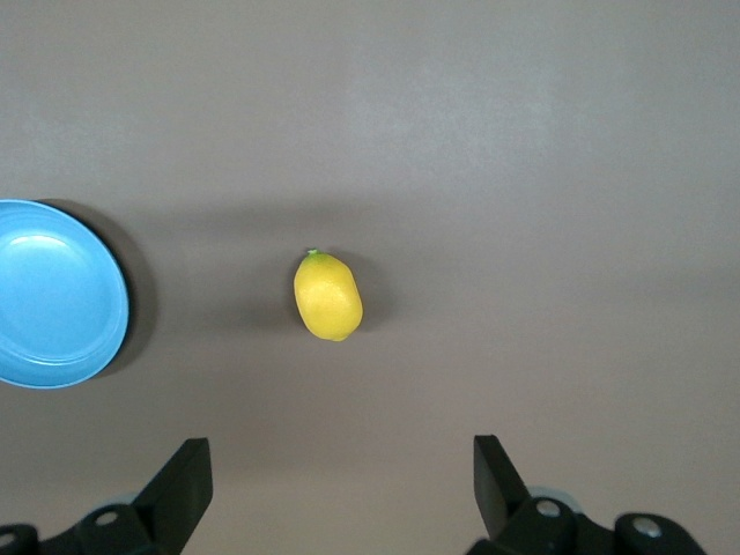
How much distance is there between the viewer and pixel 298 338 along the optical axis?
1.583ft

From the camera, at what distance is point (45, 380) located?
47.1 centimetres

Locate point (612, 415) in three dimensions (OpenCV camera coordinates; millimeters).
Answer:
(272, 155, 505)

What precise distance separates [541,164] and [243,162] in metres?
0.29

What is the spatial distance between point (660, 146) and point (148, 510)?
50.2 cm

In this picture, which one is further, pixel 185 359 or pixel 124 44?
pixel 185 359

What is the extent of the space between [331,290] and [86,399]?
0.32 m

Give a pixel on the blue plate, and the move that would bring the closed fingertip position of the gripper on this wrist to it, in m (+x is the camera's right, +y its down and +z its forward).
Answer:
[52,295], offset (-0.323, -0.043, 0.298)

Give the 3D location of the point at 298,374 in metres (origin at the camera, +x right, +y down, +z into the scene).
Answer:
(-0.081, 0.104, 0.493)

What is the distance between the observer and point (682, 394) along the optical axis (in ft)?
1.63

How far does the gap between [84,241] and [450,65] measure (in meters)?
0.40

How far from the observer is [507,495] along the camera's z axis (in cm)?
11.4

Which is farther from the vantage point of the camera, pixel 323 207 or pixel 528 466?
pixel 528 466

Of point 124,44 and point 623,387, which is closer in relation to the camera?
point 124,44

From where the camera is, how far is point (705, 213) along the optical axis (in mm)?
448

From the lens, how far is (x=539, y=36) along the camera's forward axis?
40.9cm

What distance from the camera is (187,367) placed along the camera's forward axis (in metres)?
0.49

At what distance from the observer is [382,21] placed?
1.333ft

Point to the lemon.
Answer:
(326, 296)
